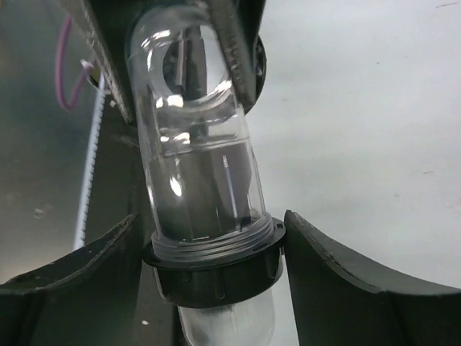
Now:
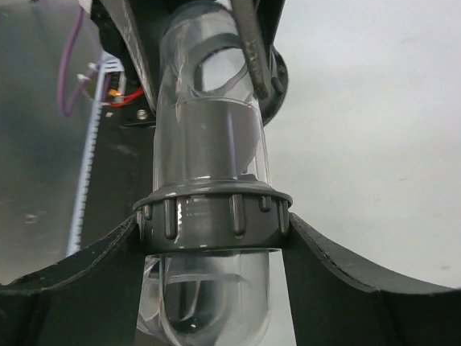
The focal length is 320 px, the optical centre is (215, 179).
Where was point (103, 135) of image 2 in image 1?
[106, 126]
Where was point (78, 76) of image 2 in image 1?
[81, 62]
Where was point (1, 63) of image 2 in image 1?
[8, 52]
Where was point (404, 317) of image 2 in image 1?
on the gripper
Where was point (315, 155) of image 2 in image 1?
[329, 145]
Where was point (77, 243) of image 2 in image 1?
[82, 238]
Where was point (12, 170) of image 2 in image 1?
[20, 164]
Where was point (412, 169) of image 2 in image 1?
[439, 160]
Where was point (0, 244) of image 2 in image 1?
[11, 238]
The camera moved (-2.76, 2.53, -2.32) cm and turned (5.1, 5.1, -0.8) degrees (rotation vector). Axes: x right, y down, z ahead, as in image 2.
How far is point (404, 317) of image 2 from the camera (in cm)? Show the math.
Same point in image 1: it moves with the camera, so can't triangulate
Depth by eye ≈ 5.1 cm
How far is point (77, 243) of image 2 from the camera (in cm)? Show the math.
Same point in image 1: (82, 238)
Lens distortion: small
With the camera's turn undone = (82, 238) rotated by (-5.1, -5.1, 0.8) degrees = (43, 269)
Disparity in x = 43 − 77 = -34 px
Pixels from centre = 43 − 215 = -172 px
Depth = (focal length × move right − pixels from centre × move ahead) / disparity = (320 × (-2.76) − (-172) × (-2.32)) / (-34) = (-883.2 − 399.04) / (-34) = -1282.24 / (-34) = 37.7 cm
